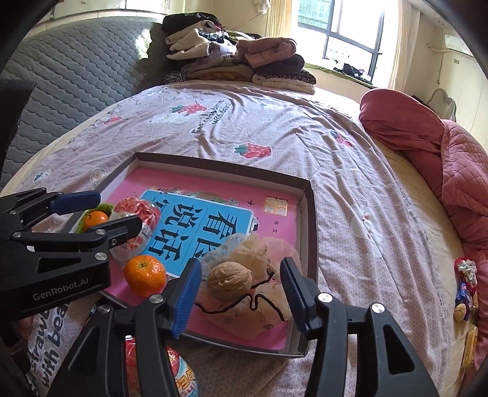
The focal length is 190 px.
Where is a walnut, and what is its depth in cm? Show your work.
Pixel: (229, 282)
Opposite edges: (220, 263), (239, 297)
Apparent size = √((239 - 220)² + (297 - 263)²) = 39 px
Real size ≈ 2.9 cm
Distance = focal length · real size / apparent size = 190 · 2.9 / 39 = 14.1 cm
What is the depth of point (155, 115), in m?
0.453
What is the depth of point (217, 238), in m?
0.211
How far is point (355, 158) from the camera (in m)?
0.378
